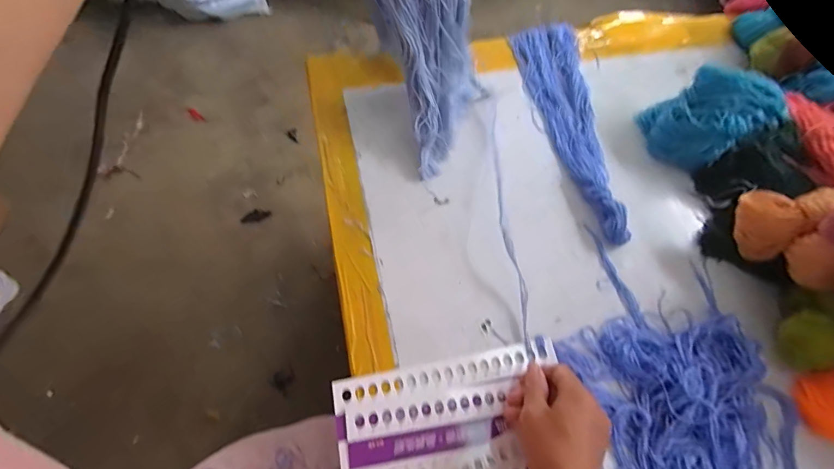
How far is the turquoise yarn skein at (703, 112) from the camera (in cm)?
53.9
